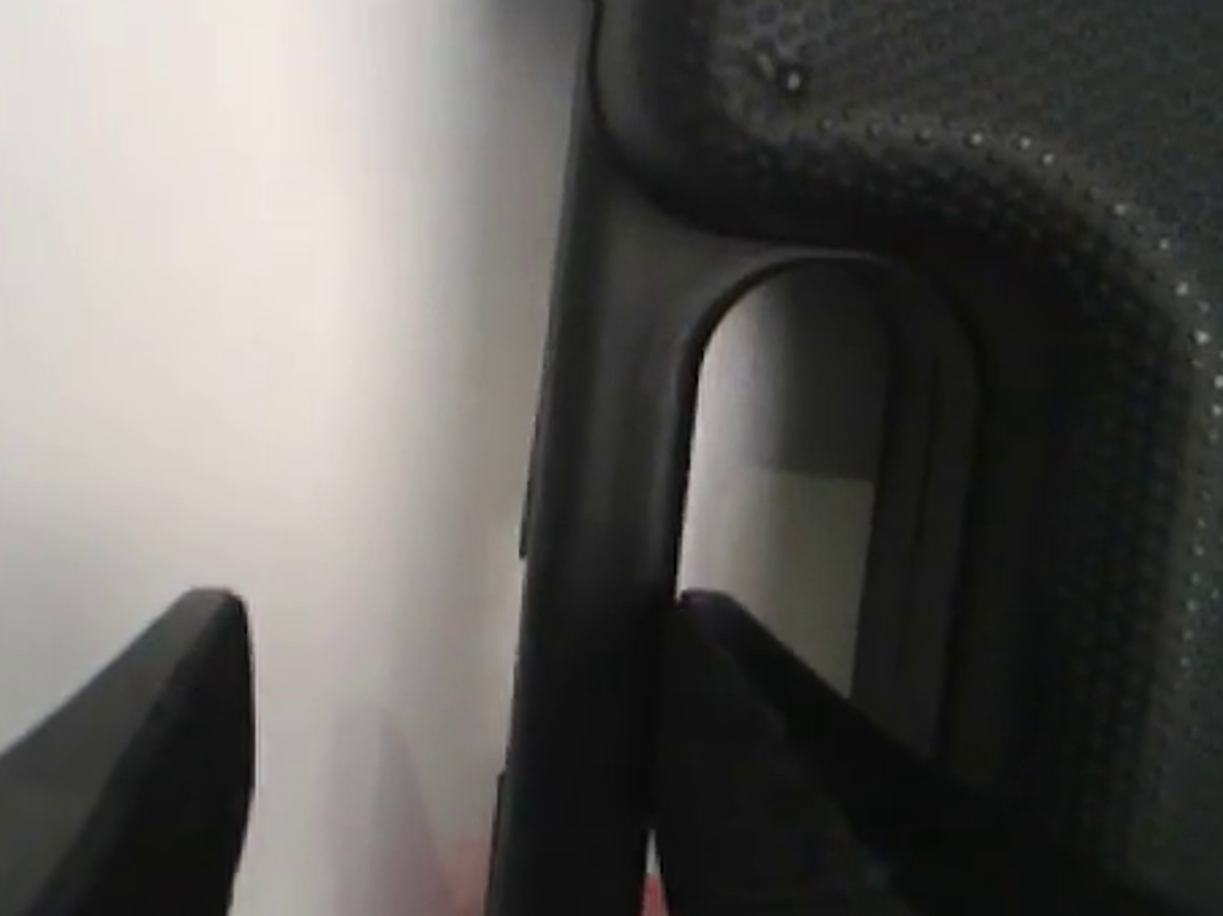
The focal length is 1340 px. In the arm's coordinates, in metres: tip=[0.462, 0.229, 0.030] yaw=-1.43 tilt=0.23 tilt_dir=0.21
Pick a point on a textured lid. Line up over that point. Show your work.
Textured lid: pixel (1012, 88)
Where the gripper would land: (450, 618)
Gap right in the picture ≈ 0.039 m
Gap up in the picture ≈ 0.058 m
Picture right, in the arm's axes = (cos(yaw), sin(yaw)) = (cos(-1.43), sin(-1.43)) = (0.140, -0.990)
Picture up, in the arm's axes = (-sin(yaw), cos(yaw)) = (0.990, 0.140)
Move = gap right · picture right + gap up · picture up = 0.039 · (0.140, -0.990) + 0.058 · (0.990, 0.140) = (0.063, -0.030) m
Goal = tip + move = (0.462, 0.229) + (0.063, -0.030) = (0.525, 0.199) m
Length of the move = √(0.063² + (-0.030)²) = 0.070 m
Lined up before the move (within 0.02 m)? 0.070 ≥ 0.02, so no
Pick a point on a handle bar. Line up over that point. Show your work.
Handle bar: pixel (601, 604)
Where the gripper would land: (450, 618)
Gap right in the picture ≈ 0.012 m
Gap up in the picture ≈ 0.013 m
Picture right, in the arm's axes = (cos(yaw), sin(yaw)) = (cos(-1.43), sin(-1.43)) = (0.140, -0.990)
Picture up, in the arm's axes = (-sin(yaw), cos(yaw)) = (0.990, 0.140)
Move = gap right · picture right + gap up · picture up = 0.012 · (0.140, -0.990) + 0.013 · (0.990, 0.140) = (0.015, -0.010) m
Goal = tip + move = (0.462, 0.229) + (0.015, -0.010) = (0.477, 0.219) m
Length of the move = √(0.015² + (-0.010)²) = 0.018 m
Lined up before the move (within 0.02 m)? 0.018 < 0.02, so yes
